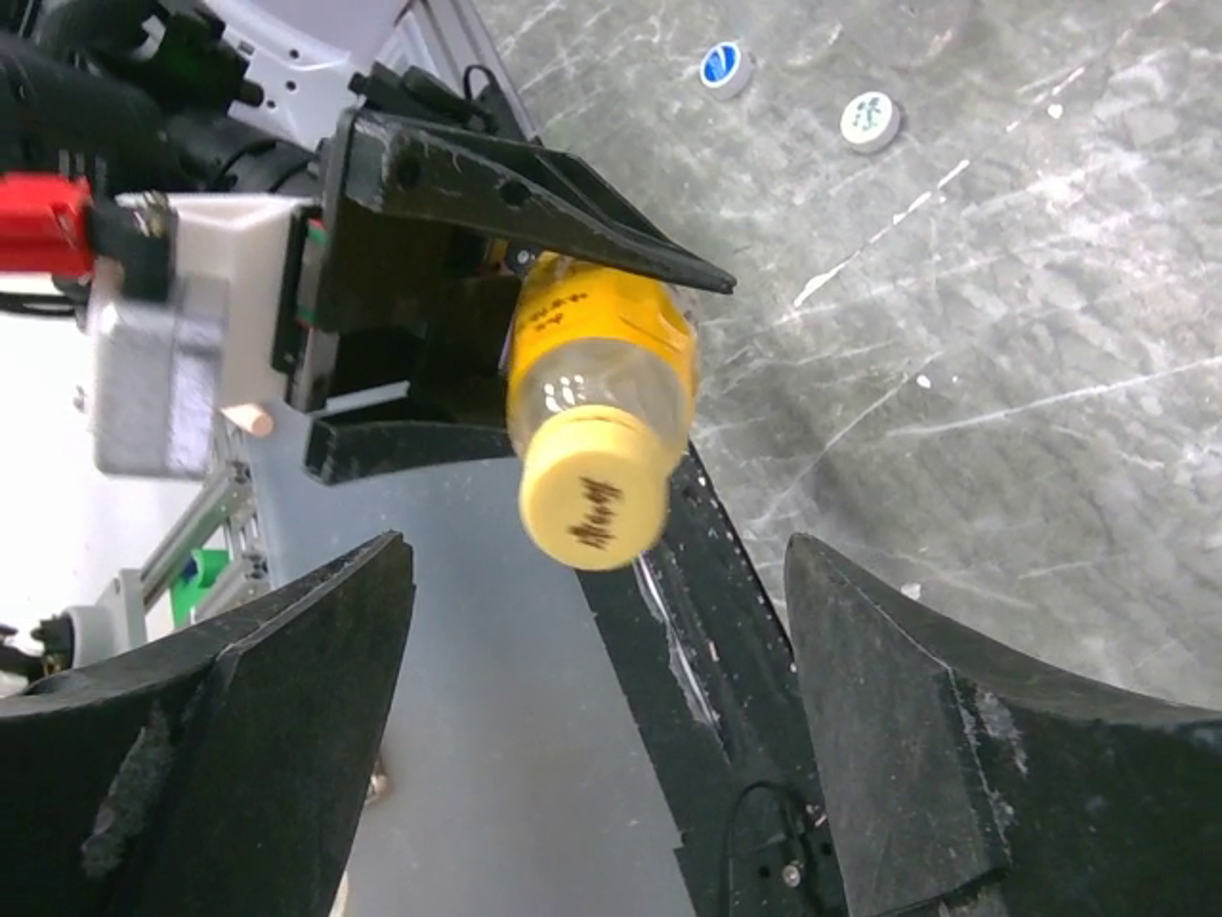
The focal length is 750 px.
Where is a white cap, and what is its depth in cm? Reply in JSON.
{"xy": [871, 119], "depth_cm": 41.1}
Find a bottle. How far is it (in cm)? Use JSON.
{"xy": [600, 342], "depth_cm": 18.4}
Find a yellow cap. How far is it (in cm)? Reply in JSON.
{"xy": [592, 497], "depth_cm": 15.0}
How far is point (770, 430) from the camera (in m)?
0.436
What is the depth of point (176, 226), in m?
0.170
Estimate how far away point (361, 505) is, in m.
0.685
